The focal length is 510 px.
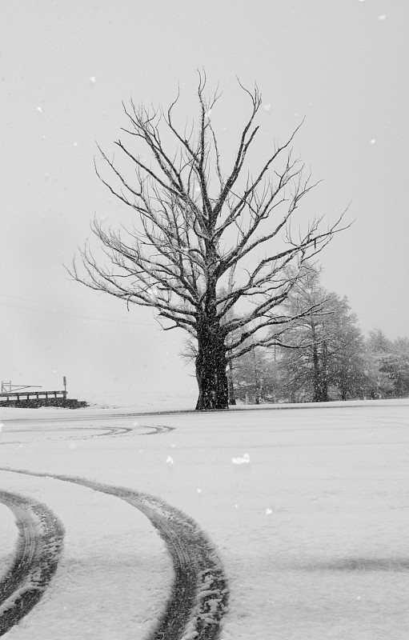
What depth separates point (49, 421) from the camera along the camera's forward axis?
1116cm

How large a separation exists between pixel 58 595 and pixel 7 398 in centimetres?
3135

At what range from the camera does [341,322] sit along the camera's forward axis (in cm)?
3653

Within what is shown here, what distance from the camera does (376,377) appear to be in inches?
1602

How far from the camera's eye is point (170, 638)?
119 cm

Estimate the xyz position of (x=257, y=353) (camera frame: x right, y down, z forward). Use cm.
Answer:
(474, 298, 4584)

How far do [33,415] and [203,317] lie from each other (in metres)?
5.87

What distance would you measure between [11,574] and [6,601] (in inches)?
10.1

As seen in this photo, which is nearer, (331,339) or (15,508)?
(15,508)

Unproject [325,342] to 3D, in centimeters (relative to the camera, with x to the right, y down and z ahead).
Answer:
(825, 156, 3488)

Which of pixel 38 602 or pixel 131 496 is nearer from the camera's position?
pixel 38 602

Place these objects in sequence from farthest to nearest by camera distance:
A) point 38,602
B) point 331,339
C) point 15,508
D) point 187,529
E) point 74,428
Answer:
1. point 331,339
2. point 74,428
3. point 15,508
4. point 187,529
5. point 38,602

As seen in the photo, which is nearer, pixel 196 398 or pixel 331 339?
pixel 331 339

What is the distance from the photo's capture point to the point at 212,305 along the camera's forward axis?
1584 cm

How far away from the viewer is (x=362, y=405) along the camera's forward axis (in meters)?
15.2

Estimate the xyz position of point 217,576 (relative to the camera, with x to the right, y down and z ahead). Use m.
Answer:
(0.04, 0.80, 1.58)

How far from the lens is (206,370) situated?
16.0 meters

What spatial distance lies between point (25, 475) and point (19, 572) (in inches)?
79.2

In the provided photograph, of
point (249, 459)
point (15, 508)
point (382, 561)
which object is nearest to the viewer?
point (382, 561)

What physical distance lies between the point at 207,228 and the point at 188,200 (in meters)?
1.14

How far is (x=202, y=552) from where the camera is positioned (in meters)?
1.83

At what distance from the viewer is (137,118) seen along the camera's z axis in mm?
16719

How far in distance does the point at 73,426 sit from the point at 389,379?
44966 mm
